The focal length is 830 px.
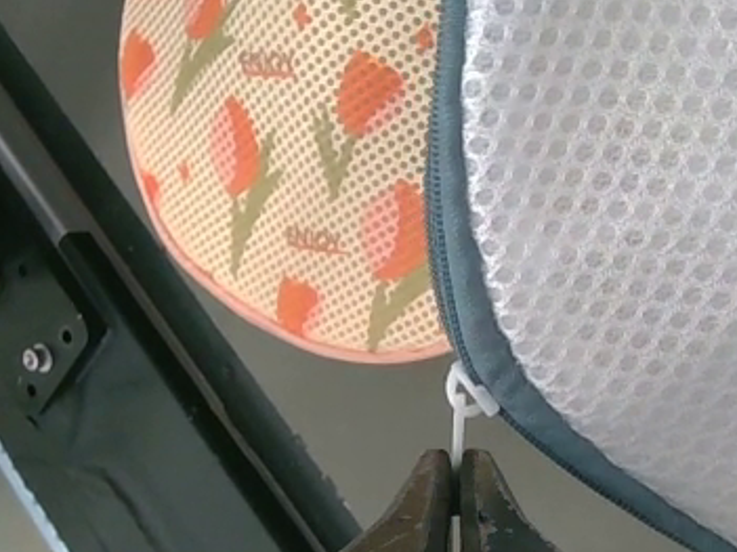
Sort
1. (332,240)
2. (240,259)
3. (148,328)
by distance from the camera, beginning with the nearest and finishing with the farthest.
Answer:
(332,240)
(240,259)
(148,328)

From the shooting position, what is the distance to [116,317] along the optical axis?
0.381 meters

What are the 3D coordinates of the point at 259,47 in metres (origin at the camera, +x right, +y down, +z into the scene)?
(-0.031, -0.066, 0.254)

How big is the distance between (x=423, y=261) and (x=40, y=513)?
285 millimetres

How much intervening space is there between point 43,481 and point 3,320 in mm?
81

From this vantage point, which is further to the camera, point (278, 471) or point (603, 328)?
point (278, 471)

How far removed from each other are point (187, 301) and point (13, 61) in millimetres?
147

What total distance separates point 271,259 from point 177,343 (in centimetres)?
12.3

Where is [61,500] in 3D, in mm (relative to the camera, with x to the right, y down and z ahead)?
(-148, 110, 412)

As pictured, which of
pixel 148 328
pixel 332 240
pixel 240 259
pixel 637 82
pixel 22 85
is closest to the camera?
pixel 637 82

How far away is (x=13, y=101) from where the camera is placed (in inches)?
16.63

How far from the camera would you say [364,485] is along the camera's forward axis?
31.4 cm

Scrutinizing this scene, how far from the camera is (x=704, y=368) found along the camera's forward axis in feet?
0.412

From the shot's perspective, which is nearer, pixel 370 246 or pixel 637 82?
pixel 637 82

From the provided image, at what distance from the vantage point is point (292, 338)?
277 millimetres

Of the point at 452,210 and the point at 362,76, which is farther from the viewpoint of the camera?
the point at 362,76

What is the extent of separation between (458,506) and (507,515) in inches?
0.42

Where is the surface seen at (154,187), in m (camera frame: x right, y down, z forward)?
(-0.074, -0.030, 0.304)

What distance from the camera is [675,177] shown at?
0.392ft

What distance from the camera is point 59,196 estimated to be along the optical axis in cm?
40.4

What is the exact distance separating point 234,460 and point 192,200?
123mm

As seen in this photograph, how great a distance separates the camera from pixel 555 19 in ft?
0.382

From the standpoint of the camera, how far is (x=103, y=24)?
369 mm
